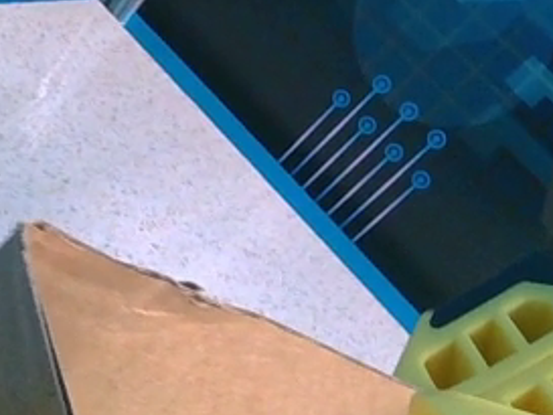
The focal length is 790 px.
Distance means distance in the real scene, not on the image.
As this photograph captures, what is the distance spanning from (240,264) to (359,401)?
0.47m

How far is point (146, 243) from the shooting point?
577 millimetres

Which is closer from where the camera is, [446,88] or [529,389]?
[529,389]

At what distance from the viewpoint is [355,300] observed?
0.73 meters

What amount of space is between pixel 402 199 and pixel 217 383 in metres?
0.66

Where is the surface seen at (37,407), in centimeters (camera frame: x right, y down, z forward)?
(-2.8, 2.4, 9.2)

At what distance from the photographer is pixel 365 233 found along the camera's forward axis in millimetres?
813

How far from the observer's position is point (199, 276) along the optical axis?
0.60 metres

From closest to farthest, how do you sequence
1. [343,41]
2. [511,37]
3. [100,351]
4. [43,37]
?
[100,351] → [43,37] → [511,37] → [343,41]

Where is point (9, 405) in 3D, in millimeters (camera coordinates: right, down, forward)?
(-33, 24, 95)

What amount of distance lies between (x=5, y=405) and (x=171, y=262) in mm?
490

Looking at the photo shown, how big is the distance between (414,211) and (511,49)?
0.18 meters

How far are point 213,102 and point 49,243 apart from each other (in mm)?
728

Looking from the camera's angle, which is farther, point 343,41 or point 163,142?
point 343,41

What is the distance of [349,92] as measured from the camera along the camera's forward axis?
2.567 ft

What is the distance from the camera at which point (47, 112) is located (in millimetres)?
600

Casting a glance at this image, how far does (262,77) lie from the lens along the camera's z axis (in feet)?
2.67

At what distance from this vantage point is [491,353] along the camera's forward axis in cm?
20.7

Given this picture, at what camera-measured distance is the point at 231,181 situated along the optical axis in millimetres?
723

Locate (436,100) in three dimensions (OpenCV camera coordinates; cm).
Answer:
(14.8, -10.2, 75.3)

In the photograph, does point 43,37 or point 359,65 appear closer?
point 43,37

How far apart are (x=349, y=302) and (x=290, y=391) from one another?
0.57m

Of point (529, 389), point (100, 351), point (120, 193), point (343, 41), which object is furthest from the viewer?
point (343, 41)
